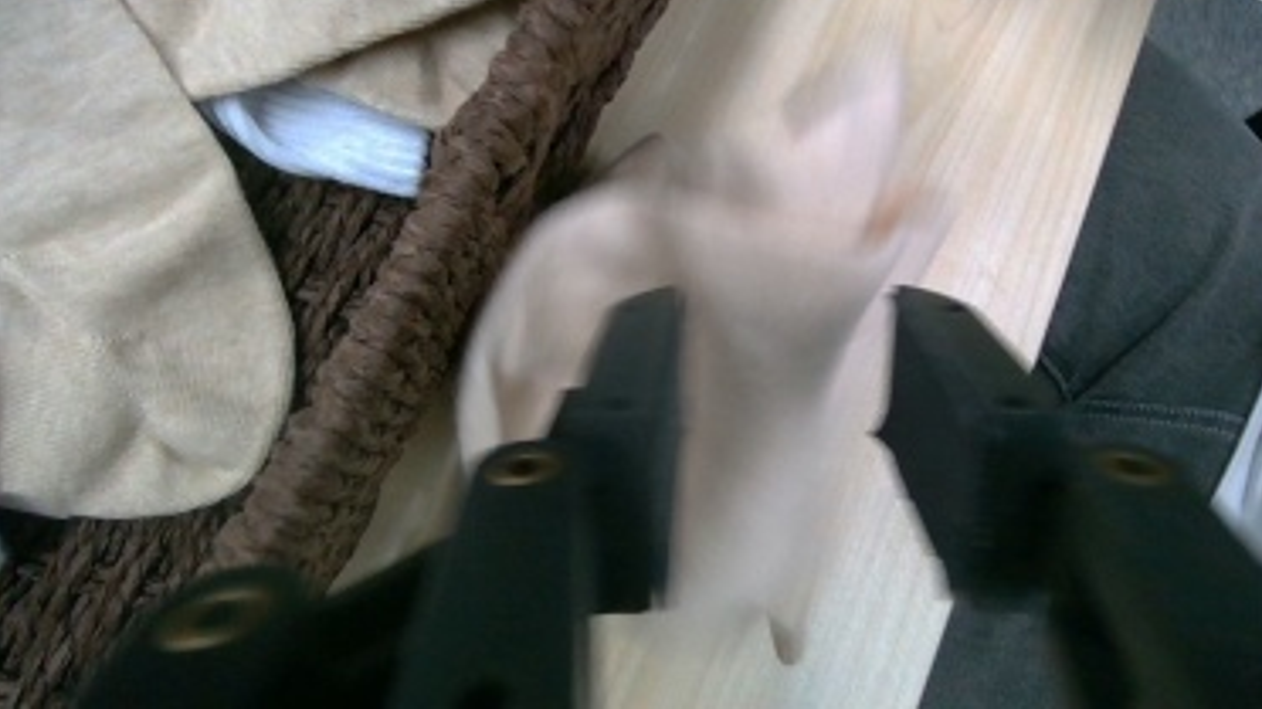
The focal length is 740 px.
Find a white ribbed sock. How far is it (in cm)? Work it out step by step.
Pixel: (317, 140)
Edge pixels: (300, 174), (329, 94)
Span in the image = sqrt((329 - 300)**2 + (174 - 94)**2) = 85 px
True span ~ 2.0 cm
Distance from the camera = focal length * true span / span in the image = 740 * 2.0 / 85 = 17.4 cm
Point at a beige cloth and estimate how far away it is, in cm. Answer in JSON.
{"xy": [134, 235], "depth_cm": 15.8}
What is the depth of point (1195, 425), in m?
0.320
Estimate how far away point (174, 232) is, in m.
0.160
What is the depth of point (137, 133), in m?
0.157
